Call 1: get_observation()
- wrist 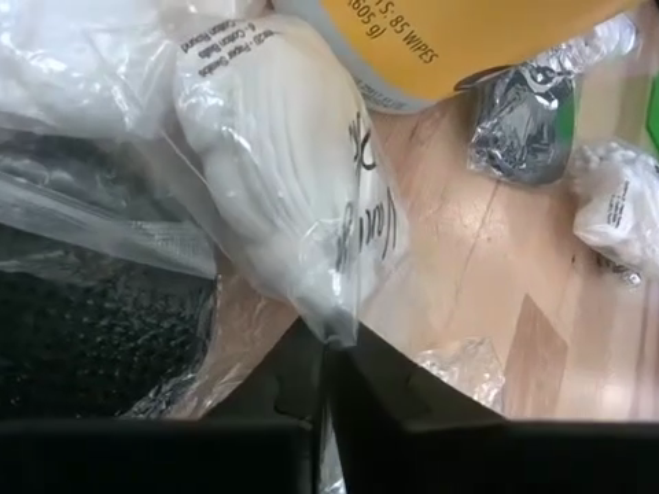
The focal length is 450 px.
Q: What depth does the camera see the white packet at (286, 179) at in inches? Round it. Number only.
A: 4
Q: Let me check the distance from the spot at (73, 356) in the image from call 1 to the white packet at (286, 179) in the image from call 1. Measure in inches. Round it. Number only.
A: 2
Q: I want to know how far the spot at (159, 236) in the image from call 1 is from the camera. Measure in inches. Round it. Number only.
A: 4
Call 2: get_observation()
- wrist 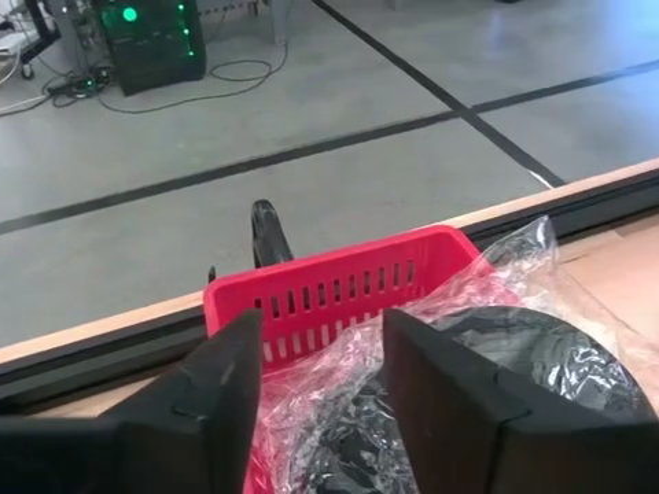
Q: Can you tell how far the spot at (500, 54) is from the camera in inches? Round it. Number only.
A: 102
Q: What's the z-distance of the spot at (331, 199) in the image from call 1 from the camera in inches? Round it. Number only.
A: 4
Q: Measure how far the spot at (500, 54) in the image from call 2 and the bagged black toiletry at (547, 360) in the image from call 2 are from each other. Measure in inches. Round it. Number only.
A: 111
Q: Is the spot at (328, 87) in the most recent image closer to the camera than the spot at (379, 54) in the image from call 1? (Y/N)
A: N.
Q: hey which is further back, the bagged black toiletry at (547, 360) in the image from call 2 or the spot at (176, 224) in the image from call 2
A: spot at (176, 224) in the image from call 2
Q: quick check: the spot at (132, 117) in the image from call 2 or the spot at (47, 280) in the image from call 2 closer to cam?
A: spot at (47, 280) in the image from call 2
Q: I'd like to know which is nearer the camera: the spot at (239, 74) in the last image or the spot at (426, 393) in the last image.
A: spot at (426, 393) in the last image
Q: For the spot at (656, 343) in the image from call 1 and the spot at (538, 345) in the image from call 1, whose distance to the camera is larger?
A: spot at (656, 343) in the image from call 1
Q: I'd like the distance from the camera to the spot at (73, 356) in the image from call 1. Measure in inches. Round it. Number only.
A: 4
